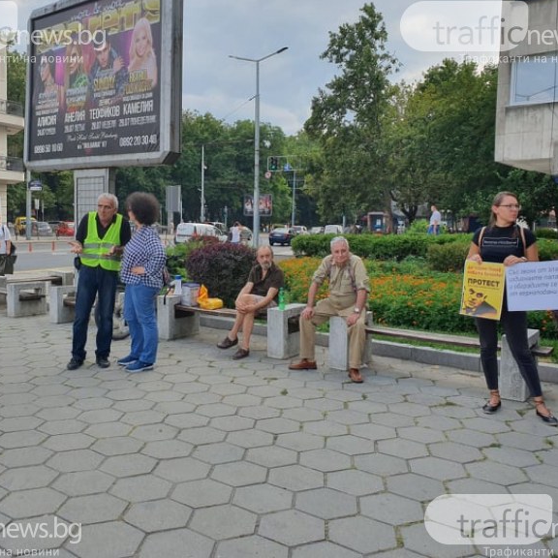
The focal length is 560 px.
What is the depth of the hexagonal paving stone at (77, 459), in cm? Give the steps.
Opposite edges: (46, 464), (102, 458)
Real span ≈ 36.9 cm
Span in pixels = sqrt((102 - 46)^2 + (464 - 458)^2) = 56 px
Distance from the camera = focal length * real span / span in pixels = 560 * 36.9 / 56 = 369.0 cm
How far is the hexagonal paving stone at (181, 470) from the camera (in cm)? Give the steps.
Opposite edges: (153, 473), (210, 466)
Real span ≈ 36.7 cm
Span in pixels = sqrt((210 - 153)^2 + (473 - 466)^2) = 57 px
Distance from the camera = focal length * real span / span in pixels = 560 * 36.7 / 57 = 360.6 cm
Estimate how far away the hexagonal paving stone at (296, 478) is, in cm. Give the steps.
Opposite edges: (268, 478), (323, 478)
Real span ≈ 34.7 cm
Span in pixels = 323 - 268 = 55 px
Distance from the camera = focal length * real span / span in pixels = 560 * 34.7 / 55 = 353.3 cm
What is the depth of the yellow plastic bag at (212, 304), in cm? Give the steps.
Opposite edges: (198, 303), (222, 303)
Real span ≈ 33.3 cm
Span in pixels = 222 - 198 = 24 px
Distance from the camera = focal length * real span / span in pixels = 560 * 33.3 / 24 = 777.0 cm
